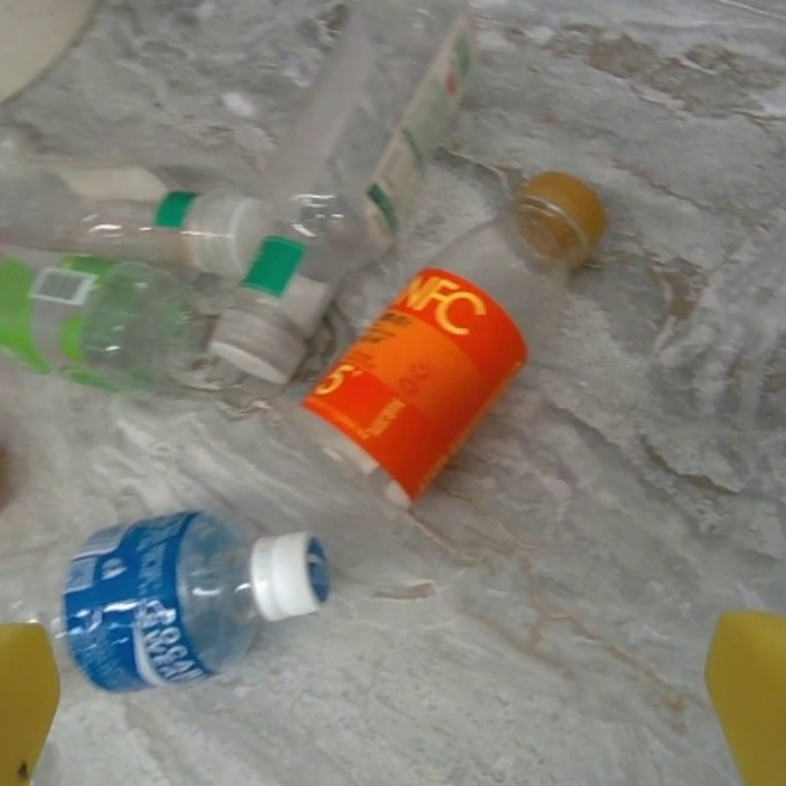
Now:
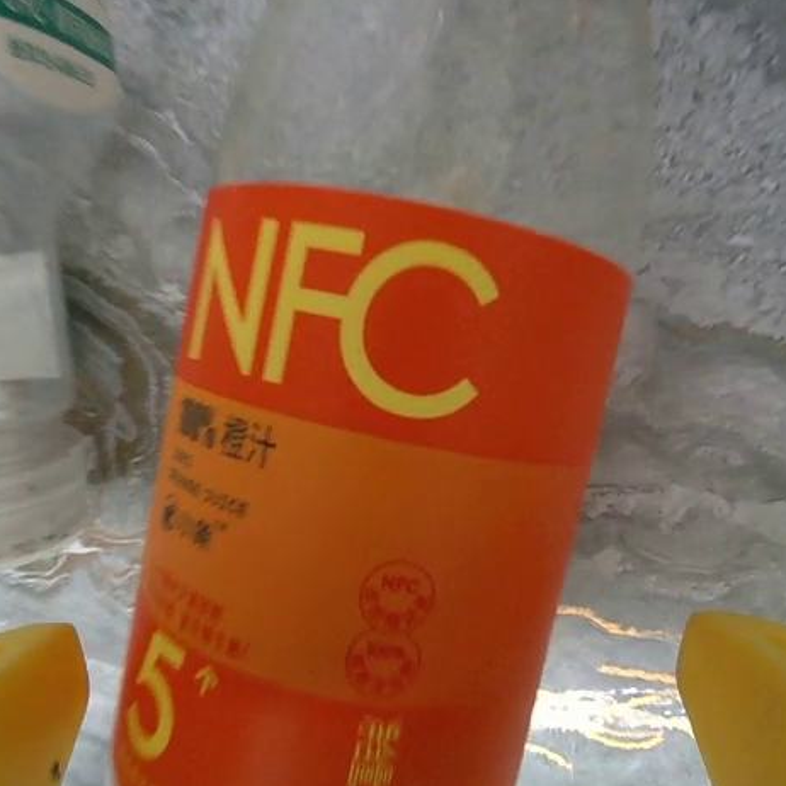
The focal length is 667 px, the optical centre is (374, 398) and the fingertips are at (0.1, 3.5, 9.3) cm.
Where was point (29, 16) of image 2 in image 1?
[384, 210]
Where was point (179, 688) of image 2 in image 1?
[346, 375]
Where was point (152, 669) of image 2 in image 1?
[337, 373]
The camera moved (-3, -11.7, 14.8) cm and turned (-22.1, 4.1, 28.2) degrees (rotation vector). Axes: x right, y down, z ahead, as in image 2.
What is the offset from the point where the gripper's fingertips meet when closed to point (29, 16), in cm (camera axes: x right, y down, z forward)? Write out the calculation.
Same point in image 1: (384, 210)
Lens distortion: small
Corrected for the turn = (384, 210) rotated by (22.1, -4.1, -28.2) degrees = (153, -74)
Parallax in x = 153 - 29 = 124 px
Pixels from centre = 153 - 374 = -221 px
Depth = (focal length * move right - pixels from centre * move ahead) / parallax = (667 * (-3) - (-221) * 14.8) / 124 = (-2001 - (-3270.8)) / 124 = 1269.8 / 124 = 10.2 cm
Right of the camera = (x - centre x) * depth / focal length = (29 - 374) * 10.2 / 667 = -5.3 cm
Down from the camera = (y - centre y) * depth / focal length = (16 - 398) * 10.2 / 667 = -5.8 cm
From the fingertips = (right, down, depth) - fingertips = (-5.3, -5.8, 10.2) - (0.1, 3.5, 9.3) = (-5.4, -9.3, 0.9) cm
Between the fingers? no
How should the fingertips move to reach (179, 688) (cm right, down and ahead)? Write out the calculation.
Same point in image 1: (346, 375)
Lens distortion: small
Corrected for the turn = (346, 375) rotated by (22.1, -4.1, -28.2) degrees = (220, 141)
Parallax in y = 141 - 688 = -547 px
Pixels from centre = 141 - 398 = -257 px
Depth = (focal length * move down - pixels from centre * move ahead) / parallax = (667 * (-11.7) - (-257) * 14.8) / (-547) = (-7803.9 - (-3803.6)) / (-547) = -4000.3 / (-547) = 7.3 cm
Right of the camera = (x - centre x) * depth / focal length = (179 - 374) * 7.3 / 667 = -2.1 cm
Down from the camera = (y - centre y) * depth / focal length = (688 - 398) * 7.3 / 667 = 3.2 cm
From the fingertips = (right, down, depth) - fingertips = (-2.1, 3.2, 7.3) - (0.1, 3.5, 9.3) = (-2.2, -0.3, -2.0) cm
Between the fingers? maybe
